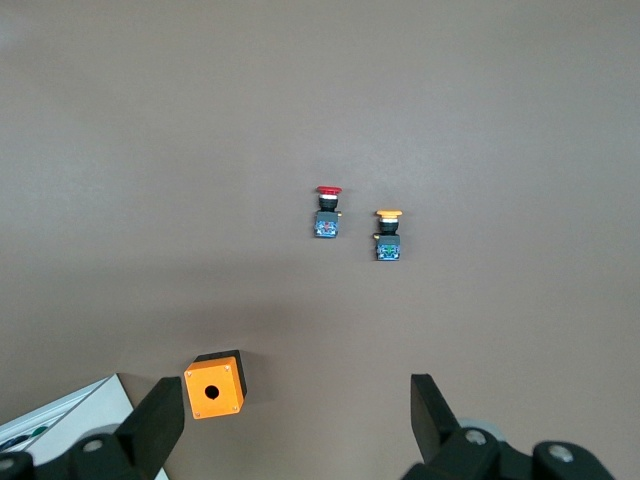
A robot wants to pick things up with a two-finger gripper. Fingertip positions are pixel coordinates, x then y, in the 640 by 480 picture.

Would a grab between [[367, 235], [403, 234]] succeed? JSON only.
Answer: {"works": true}

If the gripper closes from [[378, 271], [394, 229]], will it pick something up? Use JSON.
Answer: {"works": false, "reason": "finger_hits_object"}

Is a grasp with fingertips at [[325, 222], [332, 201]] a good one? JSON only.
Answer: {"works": false, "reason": "too_narrow"}

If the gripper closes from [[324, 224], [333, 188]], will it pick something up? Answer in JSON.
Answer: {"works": false, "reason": "finger_hits_object"}

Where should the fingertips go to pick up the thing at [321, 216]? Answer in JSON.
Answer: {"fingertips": [[311, 210], [346, 213]]}

